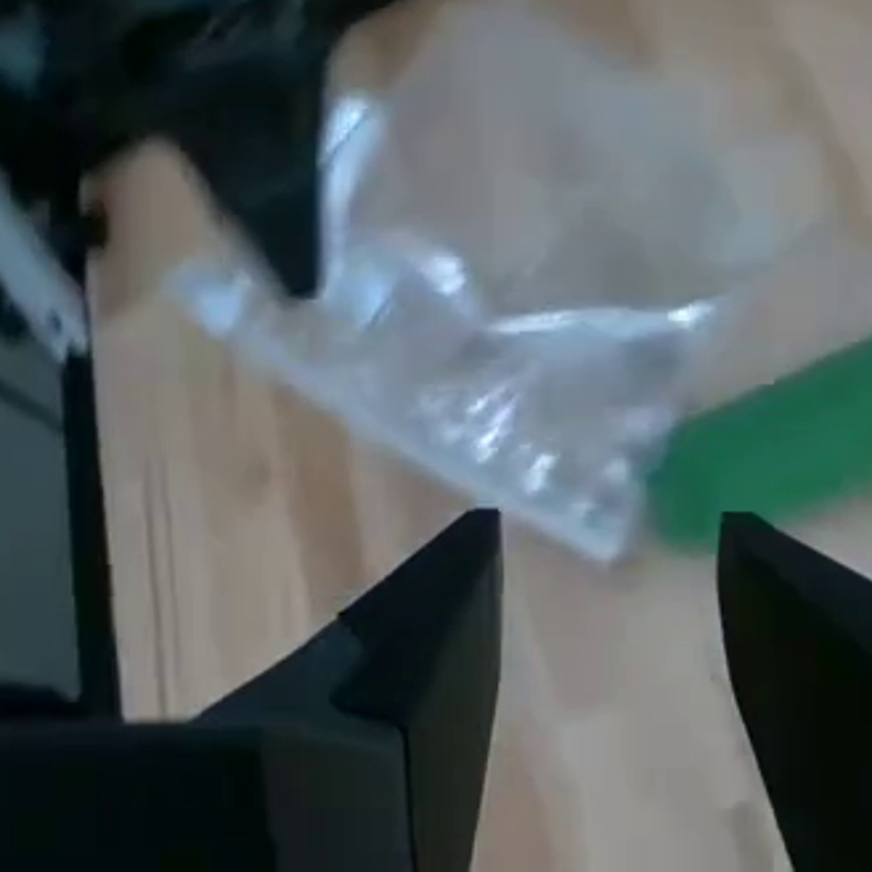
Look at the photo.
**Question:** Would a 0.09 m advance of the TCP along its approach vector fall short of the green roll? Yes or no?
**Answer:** Yes

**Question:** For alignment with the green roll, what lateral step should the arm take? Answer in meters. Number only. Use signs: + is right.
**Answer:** 0.089

